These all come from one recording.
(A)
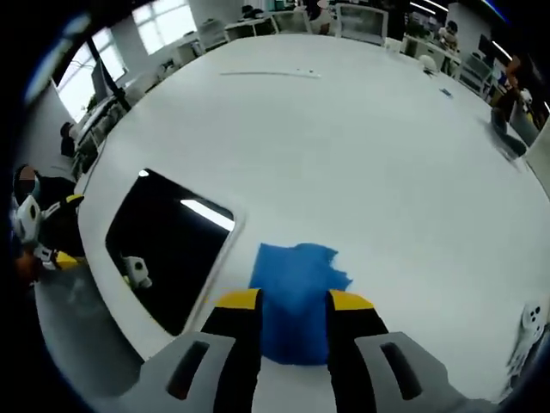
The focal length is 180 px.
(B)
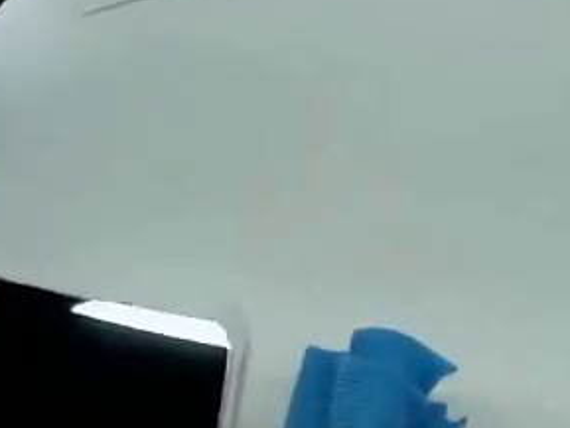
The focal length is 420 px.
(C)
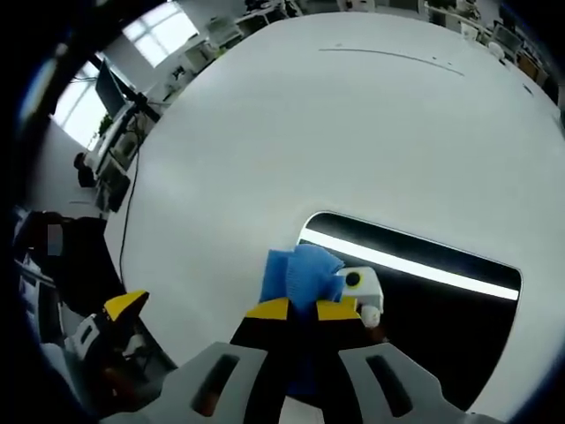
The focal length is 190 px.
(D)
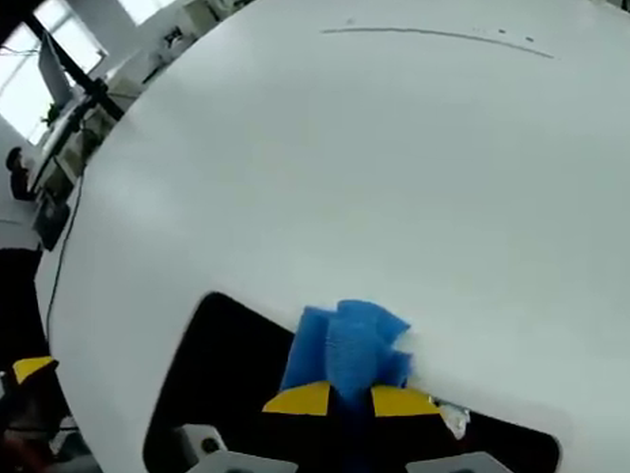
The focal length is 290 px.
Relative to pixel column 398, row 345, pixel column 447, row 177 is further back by 0.033 m.
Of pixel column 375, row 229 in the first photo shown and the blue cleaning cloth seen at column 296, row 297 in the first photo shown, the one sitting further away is pixel column 375, row 229 in the first photo shown.
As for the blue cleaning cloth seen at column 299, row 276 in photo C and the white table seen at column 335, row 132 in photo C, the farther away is the white table.
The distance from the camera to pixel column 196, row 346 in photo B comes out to 0.204 m.
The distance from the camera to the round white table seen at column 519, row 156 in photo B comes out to 0.215 m.
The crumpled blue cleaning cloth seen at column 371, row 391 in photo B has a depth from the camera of 0.101 m.
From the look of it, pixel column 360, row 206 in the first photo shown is 0.180 m from the camera.
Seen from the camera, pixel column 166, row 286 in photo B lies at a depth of 0.230 m.
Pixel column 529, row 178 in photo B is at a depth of 0.207 m.
